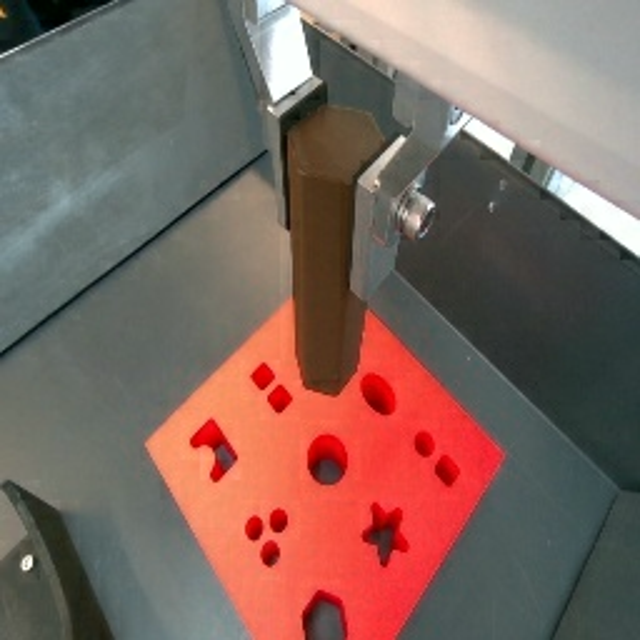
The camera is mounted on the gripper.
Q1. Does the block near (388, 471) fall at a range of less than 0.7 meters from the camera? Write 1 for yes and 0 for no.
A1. 1

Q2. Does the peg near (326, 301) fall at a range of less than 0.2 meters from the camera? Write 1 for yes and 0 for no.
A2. 1

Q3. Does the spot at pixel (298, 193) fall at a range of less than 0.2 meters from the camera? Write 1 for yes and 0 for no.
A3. 1

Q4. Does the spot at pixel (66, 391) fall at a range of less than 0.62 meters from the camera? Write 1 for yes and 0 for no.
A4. 1

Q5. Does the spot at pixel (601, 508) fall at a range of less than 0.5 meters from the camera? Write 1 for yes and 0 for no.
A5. 1

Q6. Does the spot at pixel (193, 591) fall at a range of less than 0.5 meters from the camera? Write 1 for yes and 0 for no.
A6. 1

